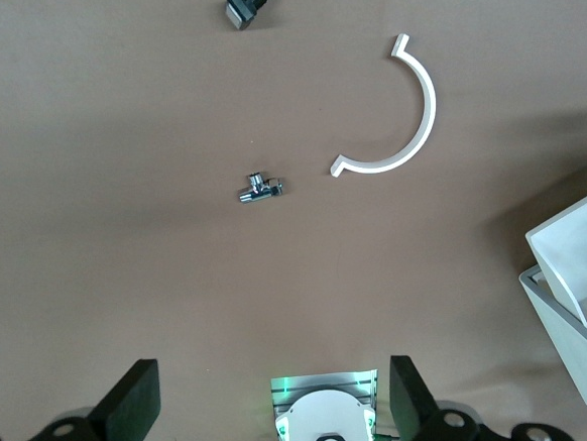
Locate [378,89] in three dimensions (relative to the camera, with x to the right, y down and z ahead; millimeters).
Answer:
(111, -171, 506)

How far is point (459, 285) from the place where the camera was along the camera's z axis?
25.04 inches

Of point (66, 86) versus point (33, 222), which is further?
point (33, 222)

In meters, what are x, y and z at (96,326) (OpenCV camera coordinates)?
(-0.322, 0.173, 0.642)

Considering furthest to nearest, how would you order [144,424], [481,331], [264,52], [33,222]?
[481,331] → [33,222] → [264,52] → [144,424]

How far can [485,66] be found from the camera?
0.499 metres

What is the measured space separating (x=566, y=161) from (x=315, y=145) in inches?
14.53

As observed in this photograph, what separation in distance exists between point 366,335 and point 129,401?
591 millimetres

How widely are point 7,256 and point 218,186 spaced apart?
336 millimetres

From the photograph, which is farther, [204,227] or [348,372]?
[348,372]

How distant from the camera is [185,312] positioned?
0.637 metres

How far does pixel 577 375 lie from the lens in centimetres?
65.9

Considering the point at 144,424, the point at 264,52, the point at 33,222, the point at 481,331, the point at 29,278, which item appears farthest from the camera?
the point at 481,331

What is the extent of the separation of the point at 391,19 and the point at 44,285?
0.625 meters

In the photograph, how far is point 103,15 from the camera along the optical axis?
46.1 cm

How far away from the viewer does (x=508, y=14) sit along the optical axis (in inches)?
18.69

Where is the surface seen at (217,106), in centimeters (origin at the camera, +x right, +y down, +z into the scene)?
(-9.9, -14.8, 50.8)

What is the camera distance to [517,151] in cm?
54.8

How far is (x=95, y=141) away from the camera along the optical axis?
520 millimetres

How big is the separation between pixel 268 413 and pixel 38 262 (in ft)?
1.556

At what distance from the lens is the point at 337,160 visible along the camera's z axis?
1.753ft

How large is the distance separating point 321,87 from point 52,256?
463 millimetres

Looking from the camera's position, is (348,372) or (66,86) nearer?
(66,86)
